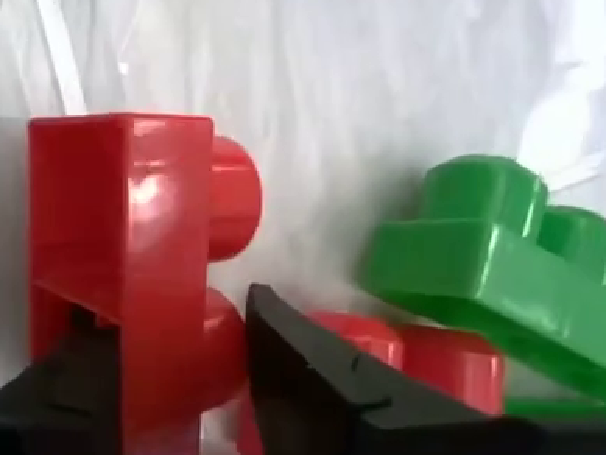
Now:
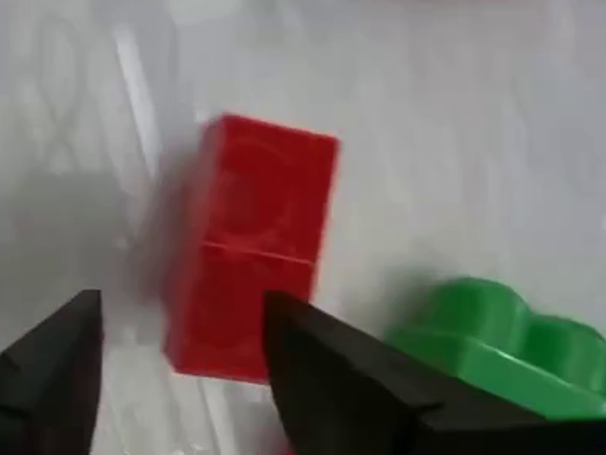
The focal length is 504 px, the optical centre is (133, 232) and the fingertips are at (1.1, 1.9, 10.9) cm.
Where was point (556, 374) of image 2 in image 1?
[573, 262]
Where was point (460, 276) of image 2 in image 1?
[459, 155]
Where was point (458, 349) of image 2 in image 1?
[480, 234]
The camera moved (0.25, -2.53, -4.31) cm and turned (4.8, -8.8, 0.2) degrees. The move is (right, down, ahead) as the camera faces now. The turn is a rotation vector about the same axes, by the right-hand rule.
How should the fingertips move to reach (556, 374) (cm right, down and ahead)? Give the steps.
Match in image 1: (573, 262)
Lens distortion: small
Without the rotation = (573, 262) rotated by (-4.8, 8.8, -0.2) degrees = (738, 312)
Shift in x = 738 − 556 = 182 px
Pixels from centre = 738 − 133 = 605 px
Depth = (focal length × move right − pixels from centre × move ahead) / shift = (504 × 0.25 − 605 × (-4.31)) / 182 = (126 − (-2607.55)) / 182 = 2733.55 / 182 = 15.0 cm
Right of the camera ≈ 12.8 cm
Down from the camera ≈ 4.3 cm
Offset = (right, down, depth) − fingertips = (12.8, 4.3, 15.0) − (1.1, 1.9, 10.9) = (11.7, 2.4, 4.1) cm
Between the fingers? no
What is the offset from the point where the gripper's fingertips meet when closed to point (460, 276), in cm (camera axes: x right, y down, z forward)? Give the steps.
Match in image 1: (459, 155)
Lens distortion: small
Without the rotation = (459, 155) rotated by (-4.8, 8.8, -0.2) degrees = (577, 190)
Shift in x = 577 − 460 = 117 px
Pixels from centre = 577 − 133 = 444 px
Depth = (focal length × move right − pixels from centre × move ahead) / shift = (504 × 0.25 − 444 × (-4.31)) / 117 = (126 − (-1913.64)) / 117 = 2039.64 / 117 = 17.4 cm
Right of the camera = (x − centre x) × depth / focal length = (460 − 133) × 17.4 / 504 = 11.3 cm
Down from the camera = (y − centre y) × depth / focal length = (276 − 232) × 17.4 / 504 = 1.5 cm
Offset = (right, down, depth) − fingertips = (11.3, 1.5, 17.4) − (1.1, 1.9, 10.9) = (10.2, -0.4, 6.5) cm
Between the fingers? no
